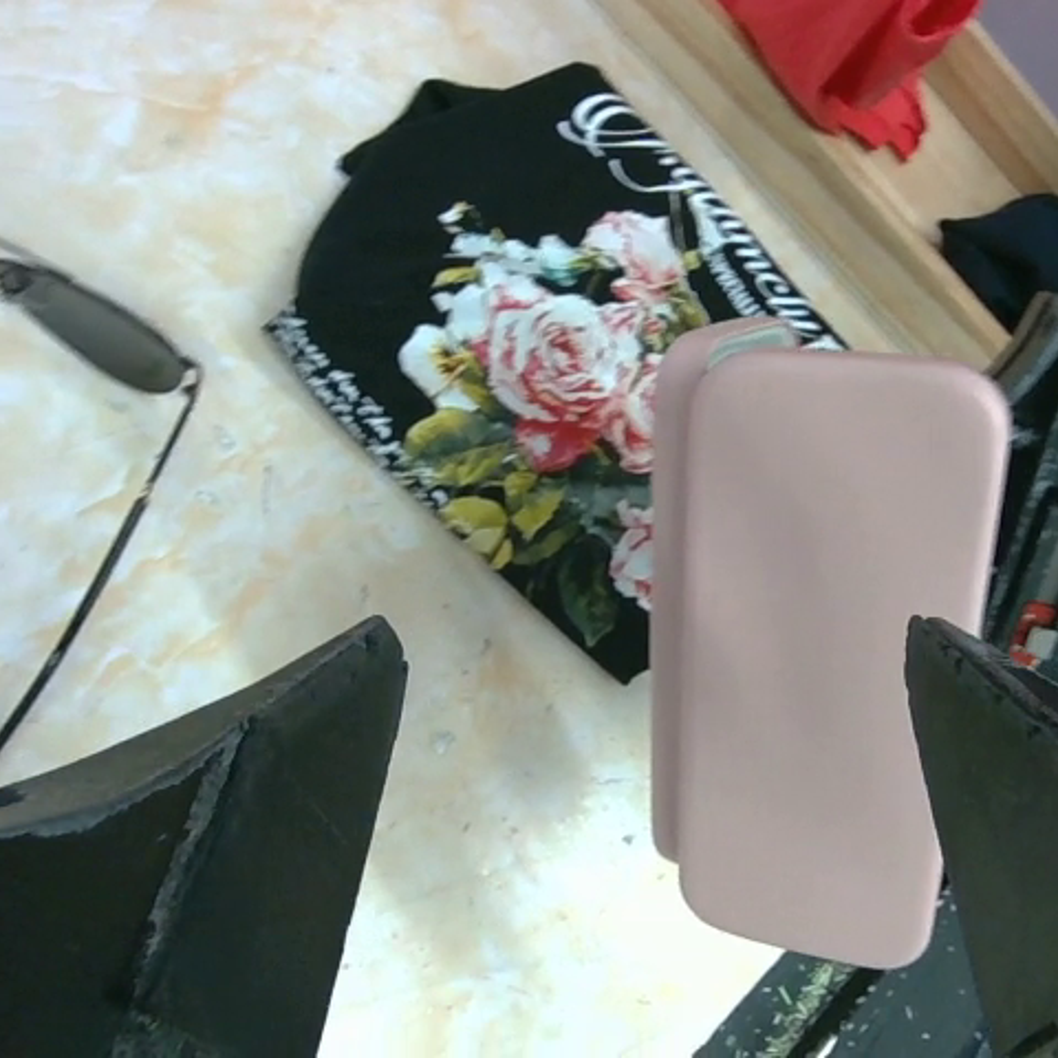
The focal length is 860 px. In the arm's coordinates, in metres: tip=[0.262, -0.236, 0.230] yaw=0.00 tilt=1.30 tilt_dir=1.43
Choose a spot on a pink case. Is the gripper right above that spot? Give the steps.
Pink case: at (827, 483)
Going straight down, the gripper lands at: (414, 774)
Offset right in the picture: about 0.044 m
Offset up in the picture: about 0.042 m
Picture right, in the arm's axes = (cos(yaw), sin(yaw)) = (cos(0.00), sin(0.00)) = (1.000, 0.000)
Picture up, in the arm's axes = (-sin(yaw), cos(yaw)) = (0.000, 1.000)
Move = offset right * picture right + offset up * picture up = 0.044 * (1.000, 0.000) + 0.042 * (0.000, 1.000) = (0.044, 0.042) m
Goal = tip + move = (0.262, -0.236) + (0.044, 0.042) = (0.306, -0.194) m
Distance to move = sqrt(0.044^2 + 0.042^2) = 0.061 m
Lined up (within 0.02 m)? 0.061 >= 0.02, so no
